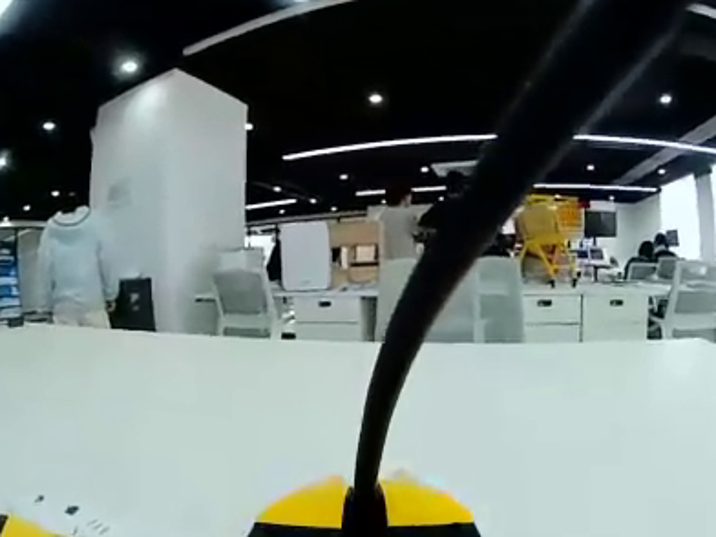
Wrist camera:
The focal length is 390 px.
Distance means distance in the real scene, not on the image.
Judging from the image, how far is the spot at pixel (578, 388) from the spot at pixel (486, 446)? 0.6 feet.
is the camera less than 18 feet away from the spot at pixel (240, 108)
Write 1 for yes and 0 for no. 1
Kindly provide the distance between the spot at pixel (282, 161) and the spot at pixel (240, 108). 6.4 feet.
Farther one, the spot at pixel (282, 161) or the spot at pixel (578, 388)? The spot at pixel (282, 161).
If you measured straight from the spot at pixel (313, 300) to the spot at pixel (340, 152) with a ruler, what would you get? 11.4 feet.
